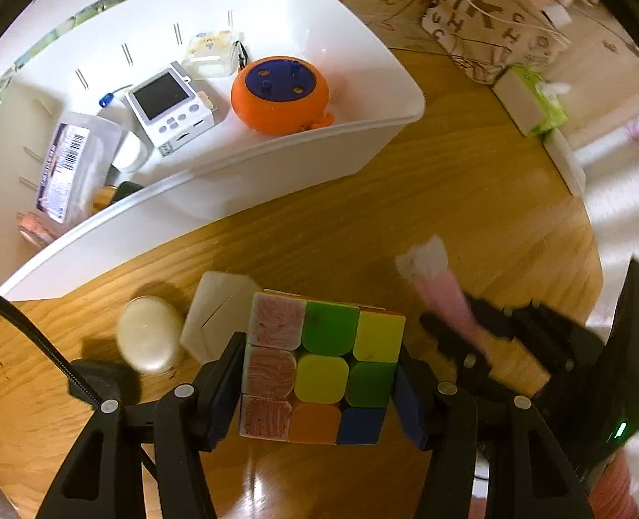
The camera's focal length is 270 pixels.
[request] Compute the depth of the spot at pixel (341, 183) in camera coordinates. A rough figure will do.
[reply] That's 8 inches.
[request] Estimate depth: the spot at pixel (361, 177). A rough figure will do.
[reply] It's about 8 inches away.
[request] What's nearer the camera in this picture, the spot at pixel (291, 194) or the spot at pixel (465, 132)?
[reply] Pretty sure it's the spot at pixel (291, 194).
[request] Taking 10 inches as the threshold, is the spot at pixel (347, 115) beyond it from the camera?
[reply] no
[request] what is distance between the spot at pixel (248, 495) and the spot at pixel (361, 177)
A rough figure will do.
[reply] Roughly 11 inches in a straight line.
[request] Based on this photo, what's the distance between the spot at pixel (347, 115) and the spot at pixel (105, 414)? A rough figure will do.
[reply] roughly 10 inches
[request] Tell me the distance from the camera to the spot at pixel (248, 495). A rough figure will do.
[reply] Approximately 6 inches.
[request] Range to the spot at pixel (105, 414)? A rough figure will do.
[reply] Somewhere near 2 inches.
